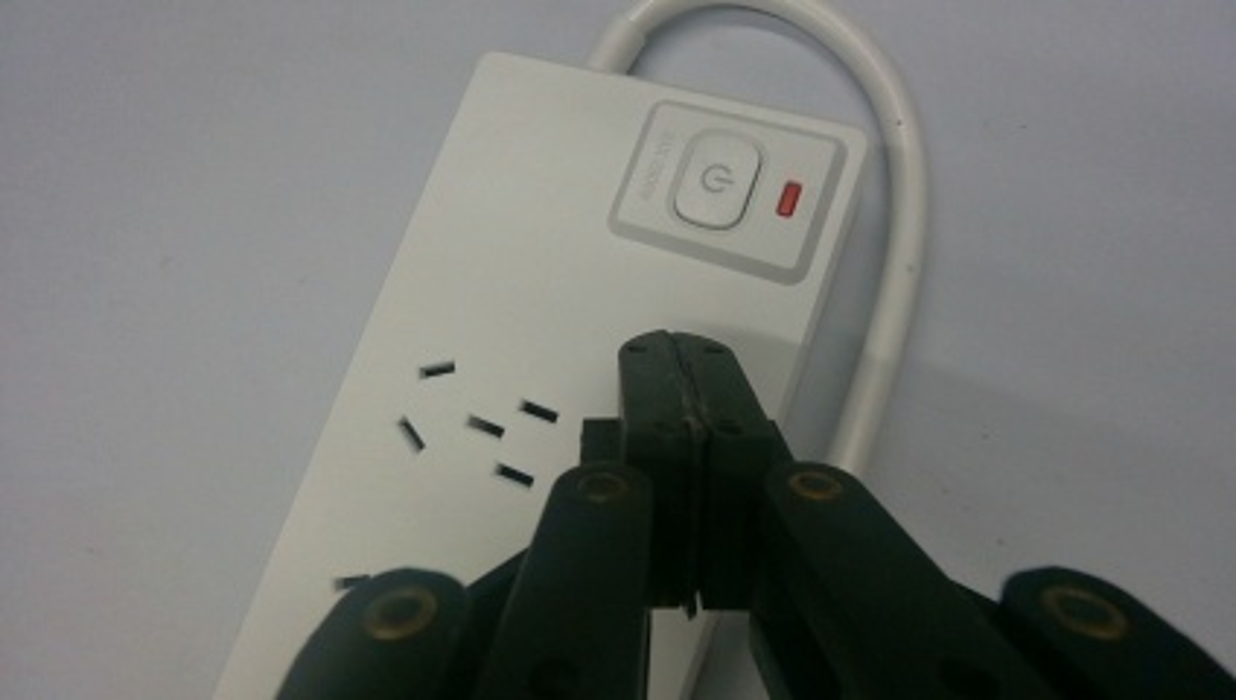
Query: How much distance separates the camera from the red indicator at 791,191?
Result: 0.113 m
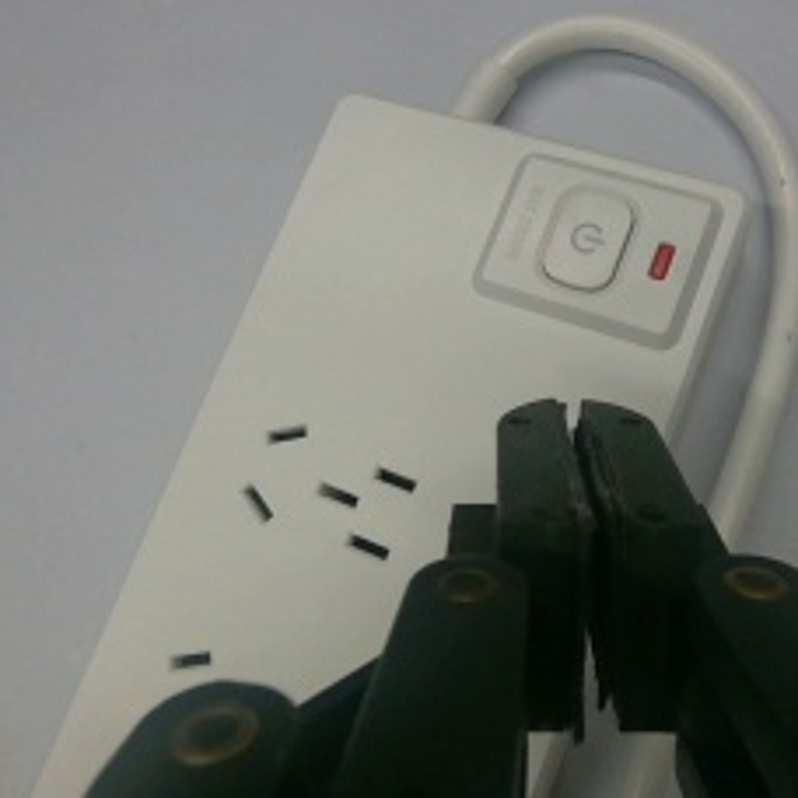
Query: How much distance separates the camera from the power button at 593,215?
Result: 0.133 m
